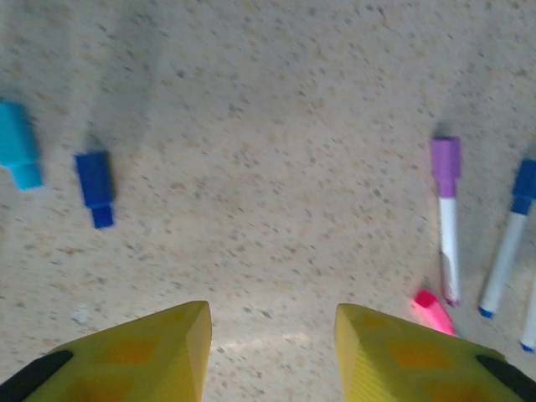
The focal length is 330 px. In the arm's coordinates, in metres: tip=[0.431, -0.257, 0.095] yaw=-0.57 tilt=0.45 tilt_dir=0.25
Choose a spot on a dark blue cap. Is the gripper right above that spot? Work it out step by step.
Dark blue cap: pixel (92, 165)
Spot straight below the gripper: (225, 244)
Gap right in the image ≈ -0.056 m
Gap up in the image ≈ 0.043 m
Image right, in the arm's axes = (cos(yaw), sin(yaw)) = (cos(-0.57), sin(-0.57)) = (0.842, -0.540)
Image up, in the arm's axes = (-sin(yaw), cos(yaw)) = (0.540, 0.842)
Move = gap right * image right + gap up * image up = -0.056 * (0.842, -0.540) + 0.043 * (0.540, 0.842) = (-0.024, 0.066) m
Target = tip + move = (0.431, -0.257) + (-0.024, 0.066) = (0.407, -0.191) m
Length of the move = sqrt((-0.024)^2 + 0.066^2) = 0.070 m
Lined up (within 0.02 m)? 0.070 >= 0.02, so no
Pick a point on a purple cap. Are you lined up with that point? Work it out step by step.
Purple cap: pixel (445, 148)
Spot straight below the gripper: (225, 244)
Gap right in the image ≈ 0.123 m
Gap up in the image ≈ 0.049 m
Image right, in the arm's axes = (cos(yaw), sin(yaw)) = (cos(-0.57), sin(-0.57)) = (0.842, -0.540)
Image up, in the arm's axes = (-sin(yaw), cos(yaw)) = (0.540, 0.842)
Move = gap right * image right + gap up * image up = 0.123 * (0.842, -0.540) + 0.049 * (0.540, 0.842) = (0.130, -0.025) m
Target = tip + move = (0.431, -0.257) + (0.130, -0.025) = (0.561, -0.282) m
Length of the move = sqrt(0.130^2 + (-0.025)^2) = 0.132 m
Lined up (within 0.02 m)? 0.132 >= 0.02, so no
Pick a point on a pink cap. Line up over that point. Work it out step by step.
Pink cap: pixel (427, 303)
Spot straight below the gripper: (225, 244)
Gap right in the image ≈ 0.125 m
Gap up in the image ≈ -0.047 m
Image right, in the arm's axes = (cos(yaw), sin(yaw)) = (cos(-0.57), sin(-0.57)) = (0.842, -0.540)
Image up, in the arm's axes = (-sin(yaw), cos(yaw)) = (0.540, 0.842)
Move = gap right * image right + gap up * image up = 0.125 * (0.842, -0.540) + (-0.047) * (0.540, 0.842) = (0.080, -0.107) m
Target = tip + move = (0.431, -0.257) + (0.080, -0.107) = (0.511, -0.364) m
Length of the move = sqrt(0.080^2 + (-0.107)^2) = 0.134 m
Already lined up (within 0.02 m)? 0.134 >= 0.02, so no
